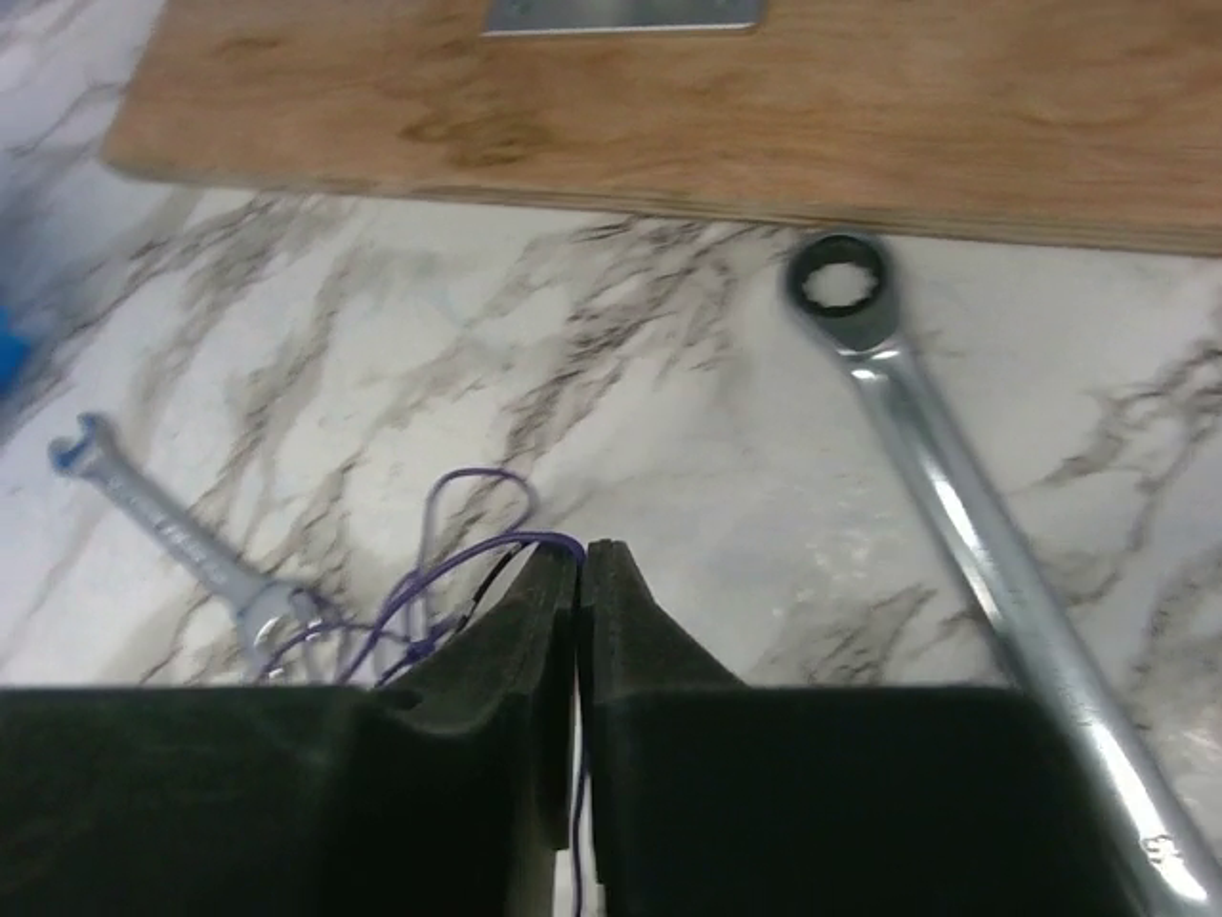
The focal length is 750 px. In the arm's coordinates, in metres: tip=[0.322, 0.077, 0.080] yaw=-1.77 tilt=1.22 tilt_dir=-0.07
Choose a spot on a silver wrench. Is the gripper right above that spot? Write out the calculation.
Silver wrench: at (260, 600)
Going straight down, the gripper lands at: (668, 604)
Offset right in the image ≈ -0.135 m
Offset up in the image ≈ 0.006 m
Image right, in the arm's axes = (cos(yaw), sin(yaw)) = (cos(-1.77), sin(-1.77)) = (-0.198, -0.980)
Image up, in the arm's axes = (-sin(yaw), cos(yaw)) = (0.980, -0.198)
Move = offset right × image right + offset up × image up = -0.135 × (-0.198, -0.980) + 0.006 × (0.980, -0.198) = (0.033, 0.131) m
Target = tip + move = (0.322, 0.077) + (0.033, 0.131) = (0.355, 0.208) m
Distance to move = √(0.033² + 0.131²) = 0.135 m
Lined up (within 0.02 m)? 0.135 ≥ 0.02, so no
